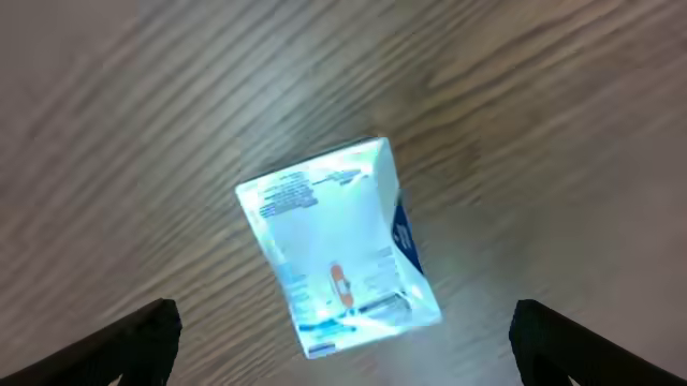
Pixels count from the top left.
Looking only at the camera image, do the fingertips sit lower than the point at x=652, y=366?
no
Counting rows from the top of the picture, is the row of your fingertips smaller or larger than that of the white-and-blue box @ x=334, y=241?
larger
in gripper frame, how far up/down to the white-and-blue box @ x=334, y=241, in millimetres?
26 millimeters down
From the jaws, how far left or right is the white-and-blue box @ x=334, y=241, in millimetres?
3 millimeters left
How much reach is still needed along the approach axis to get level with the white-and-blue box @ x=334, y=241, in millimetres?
79 millimeters
